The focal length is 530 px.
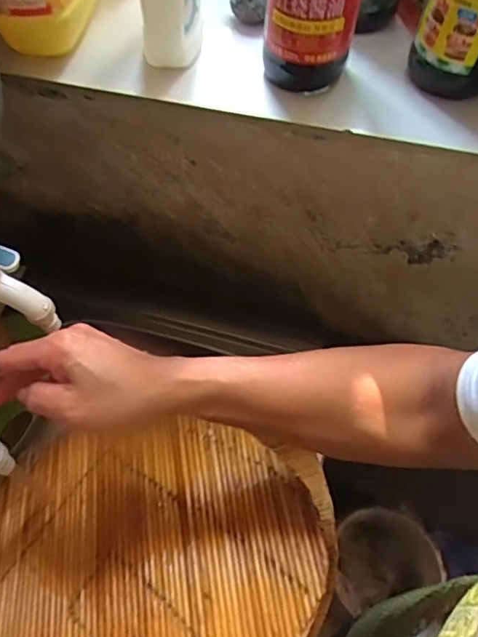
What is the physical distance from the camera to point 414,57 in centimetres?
39.2

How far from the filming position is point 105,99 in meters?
0.408

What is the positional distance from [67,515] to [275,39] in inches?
17.27

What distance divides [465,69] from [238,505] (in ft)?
1.245

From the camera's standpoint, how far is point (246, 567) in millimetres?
439

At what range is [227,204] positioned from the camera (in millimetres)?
491

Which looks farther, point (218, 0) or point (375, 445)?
point (218, 0)

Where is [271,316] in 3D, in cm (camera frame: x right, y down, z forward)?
(3.7, -0.3, 64.7)

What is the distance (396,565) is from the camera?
3.404 feet

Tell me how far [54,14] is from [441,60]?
27.9cm

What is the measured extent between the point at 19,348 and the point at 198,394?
126 millimetres

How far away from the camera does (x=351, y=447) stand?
375 millimetres

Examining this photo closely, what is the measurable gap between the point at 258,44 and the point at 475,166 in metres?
0.189

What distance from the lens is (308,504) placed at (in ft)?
1.504

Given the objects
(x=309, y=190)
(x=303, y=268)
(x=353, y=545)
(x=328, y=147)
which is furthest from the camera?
(x=353, y=545)

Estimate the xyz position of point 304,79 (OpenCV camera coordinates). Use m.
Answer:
(0.048, -0.178, 0.391)

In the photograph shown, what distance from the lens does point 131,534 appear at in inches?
18.56

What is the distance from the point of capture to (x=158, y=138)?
17.10 inches

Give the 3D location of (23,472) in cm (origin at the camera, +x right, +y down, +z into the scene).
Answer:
(-21.5, 15.3, 52.6)

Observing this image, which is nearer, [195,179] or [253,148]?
[253,148]

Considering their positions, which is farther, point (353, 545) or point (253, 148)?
point (353, 545)

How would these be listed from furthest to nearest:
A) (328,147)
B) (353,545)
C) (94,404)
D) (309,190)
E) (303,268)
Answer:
1. (353,545)
2. (303,268)
3. (309,190)
4. (328,147)
5. (94,404)

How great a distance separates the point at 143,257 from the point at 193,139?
0.208 meters
